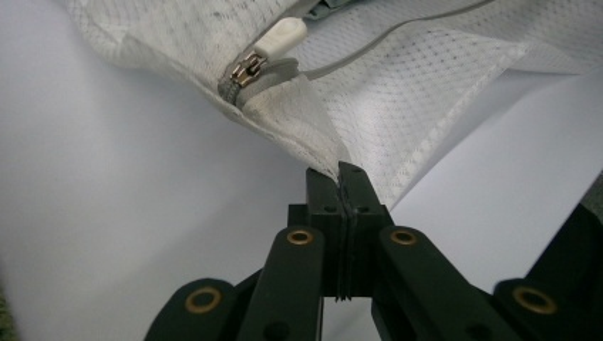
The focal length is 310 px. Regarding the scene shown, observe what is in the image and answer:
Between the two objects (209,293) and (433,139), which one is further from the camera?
(433,139)

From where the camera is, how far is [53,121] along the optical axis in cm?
17.3

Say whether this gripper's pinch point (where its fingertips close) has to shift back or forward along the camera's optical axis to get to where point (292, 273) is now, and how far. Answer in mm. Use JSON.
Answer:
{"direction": "back", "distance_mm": 52}

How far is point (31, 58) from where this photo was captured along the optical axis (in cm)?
19.8

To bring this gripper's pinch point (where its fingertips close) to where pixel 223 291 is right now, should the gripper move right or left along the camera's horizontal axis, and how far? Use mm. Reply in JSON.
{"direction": "left", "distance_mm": 25}

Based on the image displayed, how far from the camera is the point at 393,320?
2.71 inches

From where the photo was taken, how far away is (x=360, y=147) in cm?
16.6

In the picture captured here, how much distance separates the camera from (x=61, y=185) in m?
0.153

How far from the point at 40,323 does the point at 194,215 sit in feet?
0.231

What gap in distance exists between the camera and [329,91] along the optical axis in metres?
0.185

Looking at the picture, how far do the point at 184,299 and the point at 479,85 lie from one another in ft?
0.592

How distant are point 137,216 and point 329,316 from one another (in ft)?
0.325

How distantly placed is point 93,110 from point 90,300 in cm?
10.8

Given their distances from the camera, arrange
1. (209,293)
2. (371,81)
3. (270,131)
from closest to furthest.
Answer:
(209,293), (270,131), (371,81)

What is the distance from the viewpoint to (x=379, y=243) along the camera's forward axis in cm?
7.3

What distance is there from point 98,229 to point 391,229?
0.440 feet

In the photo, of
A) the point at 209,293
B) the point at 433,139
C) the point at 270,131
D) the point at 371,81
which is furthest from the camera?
the point at 371,81

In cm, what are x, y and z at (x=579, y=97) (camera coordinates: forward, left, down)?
(19.2, -17.4, -4.6)

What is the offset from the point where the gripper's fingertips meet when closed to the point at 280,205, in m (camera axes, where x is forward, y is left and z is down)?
(0.038, 0.020, 0.009)

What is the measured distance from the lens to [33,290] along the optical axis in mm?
128

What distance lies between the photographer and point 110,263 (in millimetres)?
134

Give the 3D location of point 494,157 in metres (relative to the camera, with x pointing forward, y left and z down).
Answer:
(0.169, -0.106, -0.008)

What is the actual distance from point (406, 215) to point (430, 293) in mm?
98

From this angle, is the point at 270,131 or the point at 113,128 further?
the point at 113,128

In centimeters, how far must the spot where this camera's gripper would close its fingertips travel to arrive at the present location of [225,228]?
5.8

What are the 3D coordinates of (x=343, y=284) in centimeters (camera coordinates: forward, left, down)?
(8.4, -1.1, 3.1)

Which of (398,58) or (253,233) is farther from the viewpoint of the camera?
(398,58)
